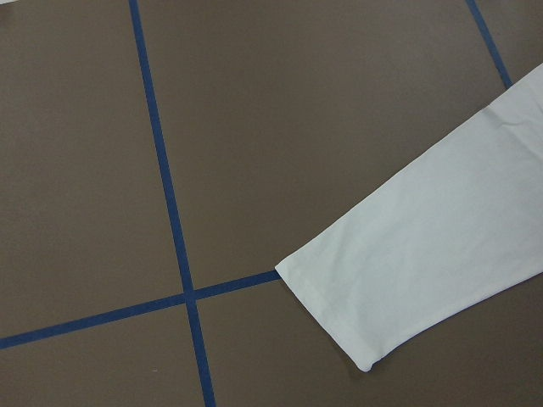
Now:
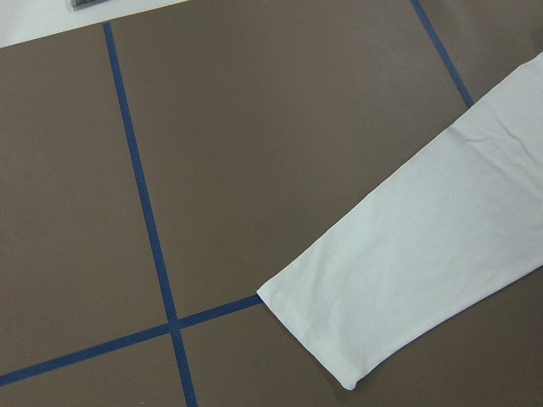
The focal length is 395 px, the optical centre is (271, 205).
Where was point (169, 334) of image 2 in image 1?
[184, 304]
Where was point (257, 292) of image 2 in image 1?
[275, 267]
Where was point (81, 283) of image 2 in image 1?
[96, 248]
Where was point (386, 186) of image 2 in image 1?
[414, 166]
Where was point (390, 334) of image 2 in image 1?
[409, 318]
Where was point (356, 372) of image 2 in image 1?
[372, 354]
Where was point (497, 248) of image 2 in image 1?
[526, 238]
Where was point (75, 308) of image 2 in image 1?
[91, 273]
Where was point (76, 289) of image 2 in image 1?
[92, 254]
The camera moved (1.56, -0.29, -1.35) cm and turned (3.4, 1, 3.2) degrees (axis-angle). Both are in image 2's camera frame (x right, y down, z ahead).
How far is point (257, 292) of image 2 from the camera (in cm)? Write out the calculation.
Same point in image 1: (275, 267)
Lens distortion: small
Corrected for the turn = (275, 267) rotated by (-3.4, -1, -3.2) degrees = (272, 291)
Parallax in x = 272 - 257 = 15 px
Pixels from centre = 272 - 271 = 1 px
Depth = (focal length * move right - pixels from centre * move ahead) / parallax = (395 * 1.56 - 1 * (-1.35)) / 15 = (616.2 - (-1.35)) / 15 = 617.55 / 15 = 41.2 cm
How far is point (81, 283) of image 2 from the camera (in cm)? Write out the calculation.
Same point in image 1: (96, 248)
Lens distortion: small
Corrected for the turn = (96, 248) rotated by (-3.4, -1, -3.2) degrees = (89, 282)
Parallax in x = 89 - 81 = 8 px, too small to triangulate
Depth: about 41.0 cm
